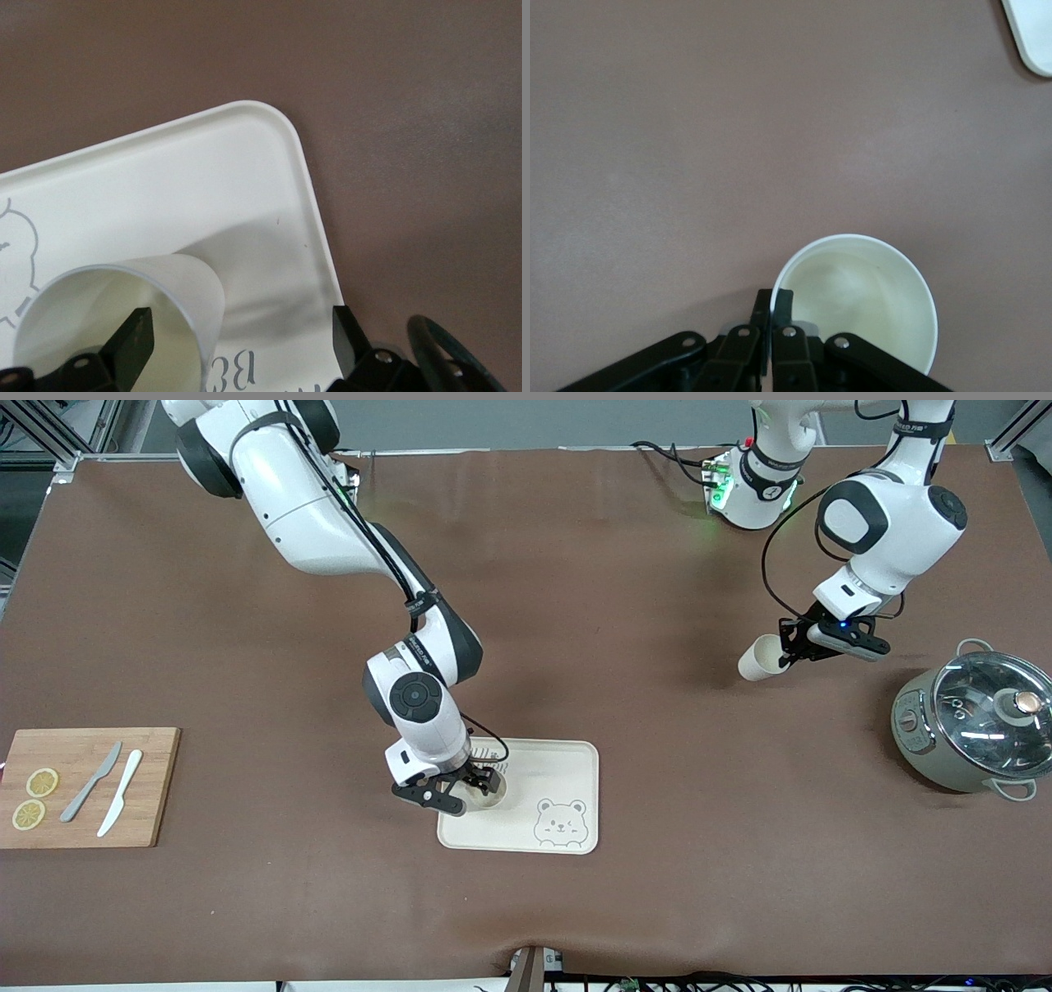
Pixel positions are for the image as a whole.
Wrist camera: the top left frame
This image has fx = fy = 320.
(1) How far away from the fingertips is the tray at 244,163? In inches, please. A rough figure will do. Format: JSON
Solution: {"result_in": 3}
